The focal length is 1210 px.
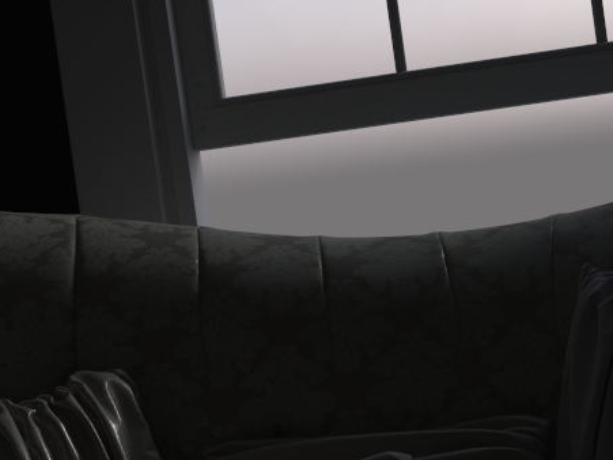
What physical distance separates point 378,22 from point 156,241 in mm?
769

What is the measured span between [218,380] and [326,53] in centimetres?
90

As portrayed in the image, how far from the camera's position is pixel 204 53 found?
2.61 metres

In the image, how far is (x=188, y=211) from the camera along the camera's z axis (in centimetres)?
259

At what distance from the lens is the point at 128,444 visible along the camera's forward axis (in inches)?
72.9

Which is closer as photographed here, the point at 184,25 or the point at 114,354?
the point at 114,354

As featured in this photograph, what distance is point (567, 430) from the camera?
174 cm

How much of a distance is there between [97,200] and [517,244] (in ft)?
3.25

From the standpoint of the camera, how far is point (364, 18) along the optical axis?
8.43ft

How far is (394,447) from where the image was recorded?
5.94 feet

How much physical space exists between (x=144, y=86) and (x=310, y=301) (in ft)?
2.58

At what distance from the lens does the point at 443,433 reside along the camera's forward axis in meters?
1.79

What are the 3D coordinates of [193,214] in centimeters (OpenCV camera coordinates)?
(-24, -3, 258)

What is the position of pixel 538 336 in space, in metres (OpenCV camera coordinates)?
(0.37, 0.17, 1.89)

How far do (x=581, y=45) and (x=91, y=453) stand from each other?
133 cm

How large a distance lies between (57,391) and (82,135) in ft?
2.80

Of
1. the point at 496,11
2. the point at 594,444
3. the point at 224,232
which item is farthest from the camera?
the point at 496,11

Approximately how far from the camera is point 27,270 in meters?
2.03

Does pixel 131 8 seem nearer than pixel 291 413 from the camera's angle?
No

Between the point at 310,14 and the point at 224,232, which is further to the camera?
the point at 310,14

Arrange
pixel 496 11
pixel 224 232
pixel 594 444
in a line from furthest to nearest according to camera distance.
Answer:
pixel 496 11 > pixel 224 232 > pixel 594 444

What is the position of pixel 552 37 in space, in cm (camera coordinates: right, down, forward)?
(52, -41, 250)

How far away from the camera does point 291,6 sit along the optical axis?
102 inches
